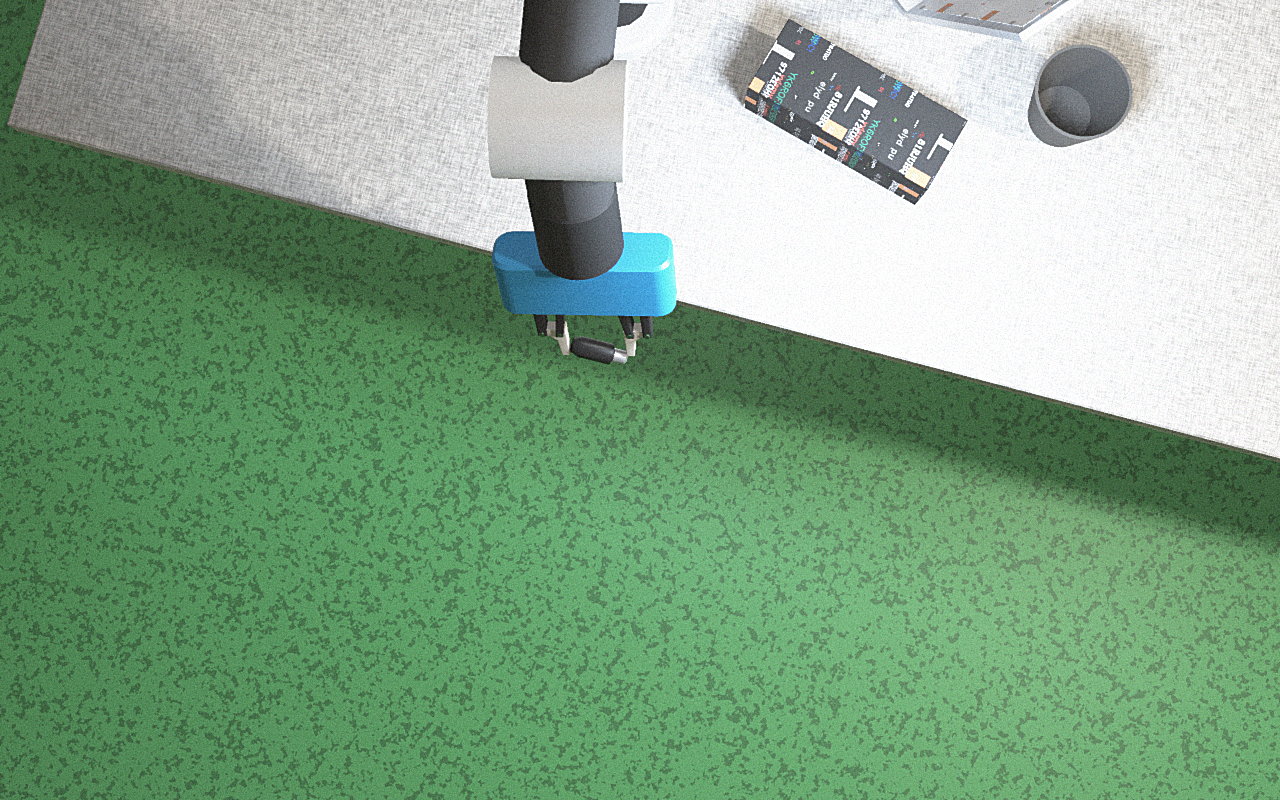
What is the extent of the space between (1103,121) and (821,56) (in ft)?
0.894

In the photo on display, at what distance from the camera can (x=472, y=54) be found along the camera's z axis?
140.8cm

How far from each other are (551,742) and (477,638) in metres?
0.193

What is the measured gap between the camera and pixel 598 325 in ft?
7.486

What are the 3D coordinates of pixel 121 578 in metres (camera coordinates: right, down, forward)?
(-0.795, 0.274, 2.246)

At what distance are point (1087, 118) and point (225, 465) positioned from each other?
1422mm

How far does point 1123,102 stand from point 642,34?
44.6 centimetres

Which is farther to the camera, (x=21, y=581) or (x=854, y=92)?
(x=21, y=581)

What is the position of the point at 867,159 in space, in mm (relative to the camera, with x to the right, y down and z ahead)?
(209, -221, 1344)

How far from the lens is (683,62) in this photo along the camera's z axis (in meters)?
1.407

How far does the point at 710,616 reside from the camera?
7.352ft

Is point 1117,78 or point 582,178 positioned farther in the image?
point 1117,78

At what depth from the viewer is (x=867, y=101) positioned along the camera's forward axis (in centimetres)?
133.7

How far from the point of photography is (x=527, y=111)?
3.261 ft

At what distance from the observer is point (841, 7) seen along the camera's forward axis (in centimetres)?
141.2

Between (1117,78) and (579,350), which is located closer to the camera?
(579,350)

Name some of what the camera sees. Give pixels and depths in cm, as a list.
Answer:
- plug (597,351): 125.9 cm

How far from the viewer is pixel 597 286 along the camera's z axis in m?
1.160
